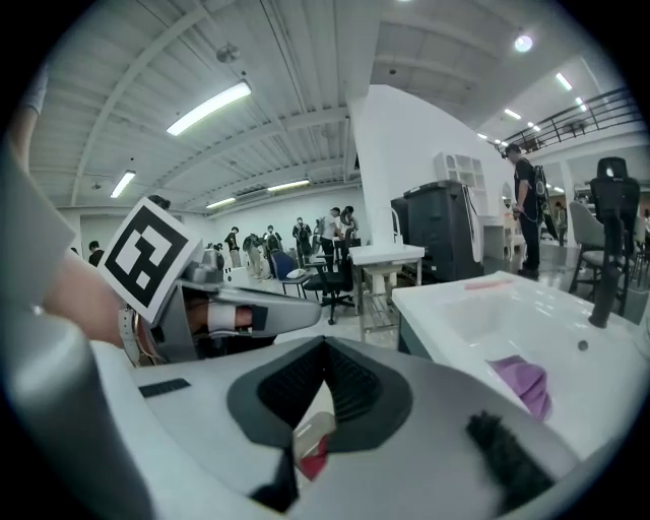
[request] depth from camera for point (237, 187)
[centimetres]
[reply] ~359.2 cm
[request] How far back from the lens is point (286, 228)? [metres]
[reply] ~4.250 m
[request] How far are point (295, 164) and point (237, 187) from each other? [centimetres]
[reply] ~174.7 cm
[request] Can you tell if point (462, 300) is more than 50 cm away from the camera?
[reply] nope
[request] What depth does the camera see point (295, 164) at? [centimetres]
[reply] ~334.5 cm
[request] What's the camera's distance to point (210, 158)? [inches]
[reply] ~78.4 in
